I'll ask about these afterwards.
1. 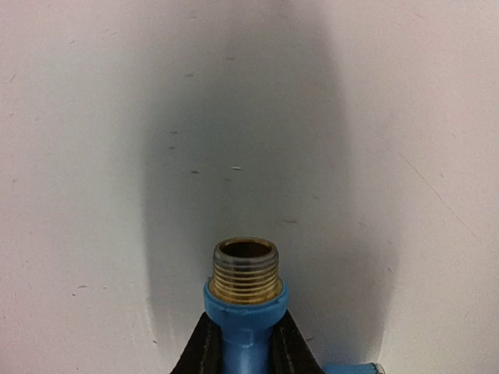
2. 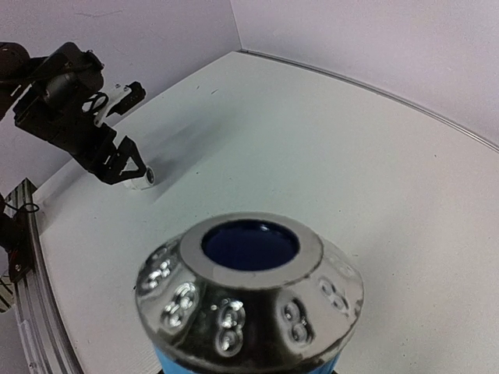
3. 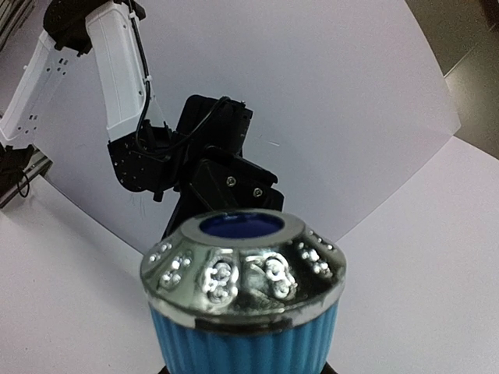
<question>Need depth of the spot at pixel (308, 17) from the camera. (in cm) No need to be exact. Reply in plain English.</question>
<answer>49 centimeters, roughly.</answer>
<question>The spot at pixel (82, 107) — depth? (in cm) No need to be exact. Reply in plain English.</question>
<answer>It's about 52 centimeters away.</answer>
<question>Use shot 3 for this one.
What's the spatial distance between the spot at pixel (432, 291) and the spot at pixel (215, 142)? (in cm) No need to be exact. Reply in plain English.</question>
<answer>That's roughly 58 centimeters.</answer>
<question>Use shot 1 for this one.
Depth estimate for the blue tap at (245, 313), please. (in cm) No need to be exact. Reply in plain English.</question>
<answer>Close to 7 centimeters.</answer>
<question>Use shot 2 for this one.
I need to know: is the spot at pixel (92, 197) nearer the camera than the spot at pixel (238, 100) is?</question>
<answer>yes</answer>
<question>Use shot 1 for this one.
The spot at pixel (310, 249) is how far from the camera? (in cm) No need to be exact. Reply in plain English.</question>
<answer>Roughly 10 centimeters.</answer>
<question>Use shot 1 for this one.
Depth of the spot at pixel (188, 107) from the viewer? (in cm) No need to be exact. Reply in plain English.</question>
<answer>Its depth is about 10 centimeters.</answer>
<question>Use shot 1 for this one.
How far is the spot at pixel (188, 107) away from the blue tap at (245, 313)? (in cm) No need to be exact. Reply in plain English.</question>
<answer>The distance is about 8 centimeters.</answer>
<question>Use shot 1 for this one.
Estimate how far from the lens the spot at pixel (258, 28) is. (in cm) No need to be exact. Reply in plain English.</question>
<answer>9 centimeters.</answer>
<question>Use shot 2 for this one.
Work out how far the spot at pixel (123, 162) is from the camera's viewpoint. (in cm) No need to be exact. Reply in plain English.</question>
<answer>34 centimeters.</answer>
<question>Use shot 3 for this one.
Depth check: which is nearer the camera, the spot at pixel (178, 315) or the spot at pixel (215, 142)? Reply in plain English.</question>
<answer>I'd say the spot at pixel (178, 315).</answer>
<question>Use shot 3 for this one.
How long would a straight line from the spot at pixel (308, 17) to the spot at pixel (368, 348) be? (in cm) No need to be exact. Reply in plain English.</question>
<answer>Looks like 76 centimeters.</answer>
